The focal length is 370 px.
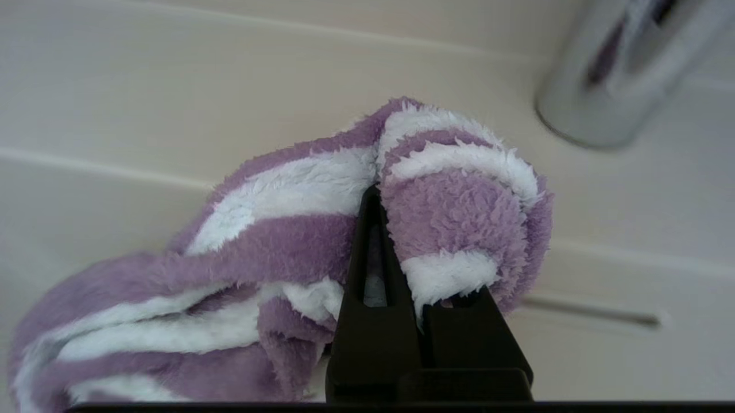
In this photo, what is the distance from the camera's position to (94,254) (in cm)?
20.4

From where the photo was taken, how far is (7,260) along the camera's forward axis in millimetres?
186

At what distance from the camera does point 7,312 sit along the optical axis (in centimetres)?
18.6
